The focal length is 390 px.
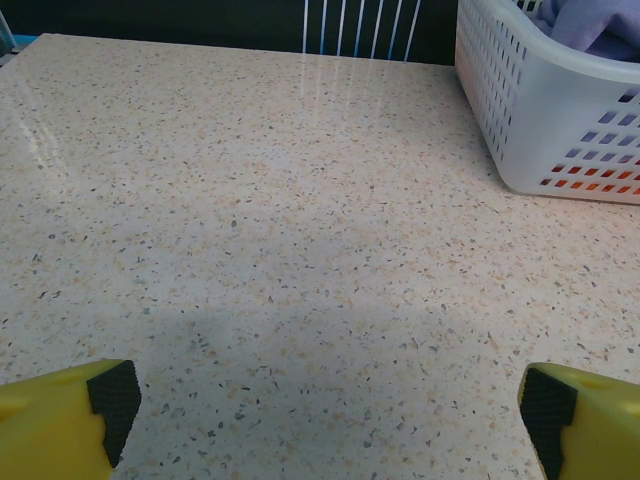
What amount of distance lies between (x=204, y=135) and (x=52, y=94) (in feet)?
0.45

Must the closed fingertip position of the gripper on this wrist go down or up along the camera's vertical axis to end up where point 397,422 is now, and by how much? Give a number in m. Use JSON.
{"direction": "down", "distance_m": 0.043}

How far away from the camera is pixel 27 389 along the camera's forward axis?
74 mm

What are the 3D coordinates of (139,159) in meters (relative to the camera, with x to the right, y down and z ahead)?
(-0.123, -0.054, 0.263)

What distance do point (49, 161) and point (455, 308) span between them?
270 mm

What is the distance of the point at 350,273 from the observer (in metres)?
0.21

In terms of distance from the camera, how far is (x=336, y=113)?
0.32 m

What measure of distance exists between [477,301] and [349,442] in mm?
101

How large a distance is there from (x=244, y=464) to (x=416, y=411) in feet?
0.24

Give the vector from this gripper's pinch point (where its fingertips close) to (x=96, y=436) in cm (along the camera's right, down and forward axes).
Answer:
(-4.7, 0.6, -1.4)

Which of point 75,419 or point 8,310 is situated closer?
point 75,419

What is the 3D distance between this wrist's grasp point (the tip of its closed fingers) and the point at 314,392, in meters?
0.08

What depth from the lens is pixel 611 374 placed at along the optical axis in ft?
0.61

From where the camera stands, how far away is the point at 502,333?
0.20 m

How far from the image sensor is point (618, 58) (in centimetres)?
23.0

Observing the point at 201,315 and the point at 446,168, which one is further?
the point at 446,168

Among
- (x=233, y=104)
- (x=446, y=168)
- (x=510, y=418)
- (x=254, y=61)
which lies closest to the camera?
(x=510, y=418)

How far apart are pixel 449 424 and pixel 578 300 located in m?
0.11

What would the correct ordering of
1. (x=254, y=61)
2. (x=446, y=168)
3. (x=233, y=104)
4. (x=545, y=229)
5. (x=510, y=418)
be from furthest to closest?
(x=254, y=61)
(x=233, y=104)
(x=446, y=168)
(x=545, y=229)
(x=510, y=418)

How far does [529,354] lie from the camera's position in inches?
7.43

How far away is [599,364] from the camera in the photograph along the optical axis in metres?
0.19

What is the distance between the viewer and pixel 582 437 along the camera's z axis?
0.236ft

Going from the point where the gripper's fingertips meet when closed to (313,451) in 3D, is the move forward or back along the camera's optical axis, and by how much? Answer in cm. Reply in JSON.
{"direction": "forward", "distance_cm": 6.0}

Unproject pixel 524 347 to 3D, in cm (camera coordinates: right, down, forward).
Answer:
(10.1, 5.3, 19.1)

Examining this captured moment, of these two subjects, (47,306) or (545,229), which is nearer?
(47,306)

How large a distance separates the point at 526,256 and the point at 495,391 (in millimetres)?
94

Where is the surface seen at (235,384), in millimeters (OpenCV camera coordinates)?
(-37, 63, 168)
